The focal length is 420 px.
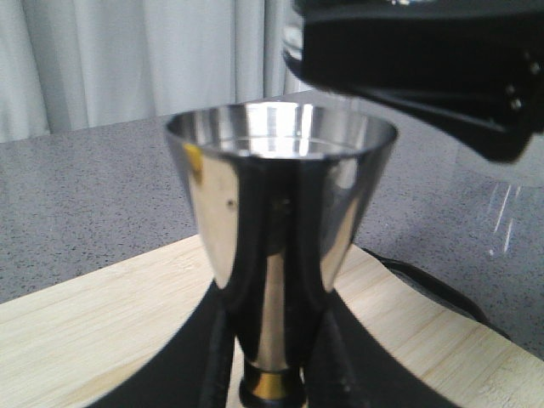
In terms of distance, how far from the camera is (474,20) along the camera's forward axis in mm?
110

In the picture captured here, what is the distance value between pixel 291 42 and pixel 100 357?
179 millimetres

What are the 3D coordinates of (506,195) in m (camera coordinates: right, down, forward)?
(0.246, 0.010, 0.445)

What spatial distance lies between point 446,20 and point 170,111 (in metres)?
0.586

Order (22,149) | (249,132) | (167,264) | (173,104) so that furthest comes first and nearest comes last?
(173,104) → (22,149) → (167,264) → (249,132)

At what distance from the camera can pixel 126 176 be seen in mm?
439

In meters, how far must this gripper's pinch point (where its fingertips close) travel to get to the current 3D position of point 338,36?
0.082

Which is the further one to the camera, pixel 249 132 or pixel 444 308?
pixel 444 308

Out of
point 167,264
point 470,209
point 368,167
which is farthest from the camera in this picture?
point 470,209

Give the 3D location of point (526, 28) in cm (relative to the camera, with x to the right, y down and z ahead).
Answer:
(6.4, -4.0, 10.7)

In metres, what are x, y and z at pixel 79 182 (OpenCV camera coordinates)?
(-0.193, -0.004, 0.422)

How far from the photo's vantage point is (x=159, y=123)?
1.951 feet

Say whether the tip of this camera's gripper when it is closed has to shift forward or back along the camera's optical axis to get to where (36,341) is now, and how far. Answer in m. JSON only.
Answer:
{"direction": "forward", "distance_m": 0.104}

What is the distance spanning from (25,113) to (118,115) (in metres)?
0.114

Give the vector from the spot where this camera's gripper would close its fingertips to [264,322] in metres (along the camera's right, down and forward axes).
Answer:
(-0.001, -0.006, -0.033)

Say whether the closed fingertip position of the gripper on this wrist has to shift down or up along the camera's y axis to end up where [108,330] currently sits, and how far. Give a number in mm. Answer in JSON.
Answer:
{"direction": "down", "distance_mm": 45}

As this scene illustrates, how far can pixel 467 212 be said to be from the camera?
0.408 meters

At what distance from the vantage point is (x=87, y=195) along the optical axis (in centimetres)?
39.9

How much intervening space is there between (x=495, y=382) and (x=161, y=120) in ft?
1.702

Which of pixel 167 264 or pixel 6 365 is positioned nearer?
pixel 6 365

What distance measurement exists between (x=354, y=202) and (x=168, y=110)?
0.620 m

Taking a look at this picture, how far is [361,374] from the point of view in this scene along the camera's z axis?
0.231ft

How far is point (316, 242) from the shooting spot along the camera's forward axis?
0.239 ft

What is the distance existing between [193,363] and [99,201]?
35.2 cm

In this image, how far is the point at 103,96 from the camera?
1.839 ft

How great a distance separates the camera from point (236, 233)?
72 mm
